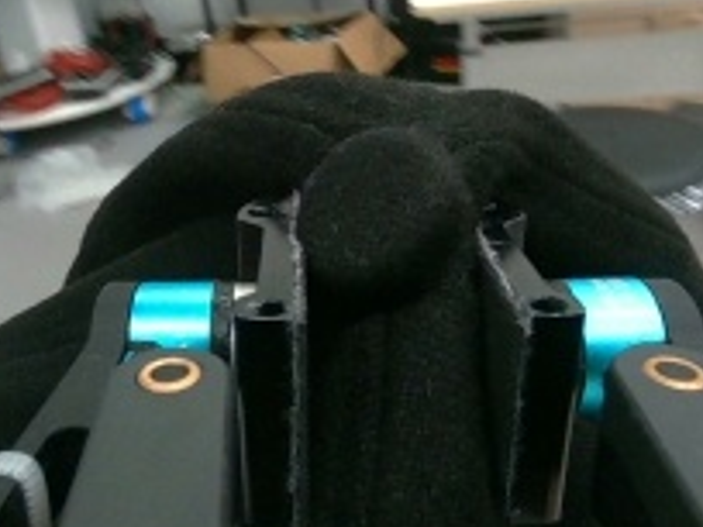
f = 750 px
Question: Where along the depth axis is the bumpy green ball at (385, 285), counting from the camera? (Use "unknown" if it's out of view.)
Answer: unknown

